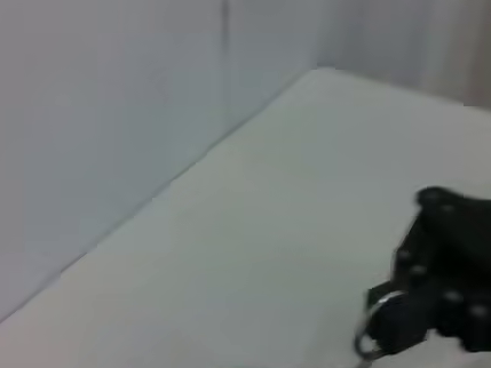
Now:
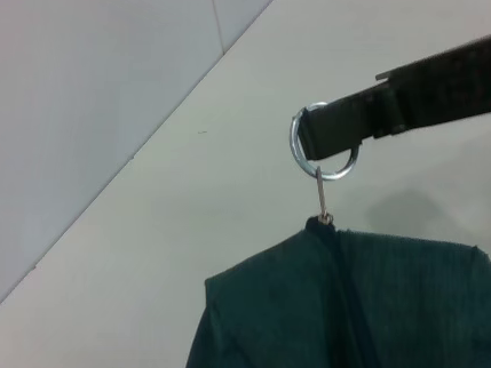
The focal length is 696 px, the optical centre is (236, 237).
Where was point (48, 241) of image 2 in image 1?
[39, 280]
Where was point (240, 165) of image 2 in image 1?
[227, 241]
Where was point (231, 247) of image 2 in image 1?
[209, 316]
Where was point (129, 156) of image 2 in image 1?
[126, 214]
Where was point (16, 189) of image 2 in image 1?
[24, 228]
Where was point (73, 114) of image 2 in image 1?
[88, 170]
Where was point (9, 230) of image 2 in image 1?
[9, 264]
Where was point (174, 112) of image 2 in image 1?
[172, 181]
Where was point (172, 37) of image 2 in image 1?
[185, 116]
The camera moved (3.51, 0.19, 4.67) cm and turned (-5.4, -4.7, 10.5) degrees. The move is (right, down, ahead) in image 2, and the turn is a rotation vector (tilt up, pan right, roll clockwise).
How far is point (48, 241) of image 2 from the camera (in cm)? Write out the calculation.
Match in image 1: (39, 280)
Lens distortion: small
With the camera's turn undone = (39, 280) rotated by (5.4, 4.7, -10.5) degrees = (105, 244)
Parallax in x = 105 - 48 = 57 px
Pixels from centre = 105 - 236 = -131 px
Depth = (focal length * move right - pixels from centre * move ahead) / parallax = (696 * 3.51 - (-131) * 4.67) / 57 = (2442.96 - (-611.77)) / 57 = 3054.73 / 57 = 53.6 cm
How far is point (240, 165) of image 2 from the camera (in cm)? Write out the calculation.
Match in image 1: (227, 241)
Lens distortion: small
With the camera's turn undone = (227, 241) rotated by (5.4, 4.7, -10.5) degrees = (279, 172)
Parallax in x = 279 - 240 = 39 px
Pixels from centre = 279 - 236 = 43 px
Depth = (focal length * move right - pixels from centre * move ahead) / parallax = (696 * 3.51 - 43 * 4.67) / 39 = (2442.96 - 200.81) / 39 = 2242.15 / 39 = 57.5 cm
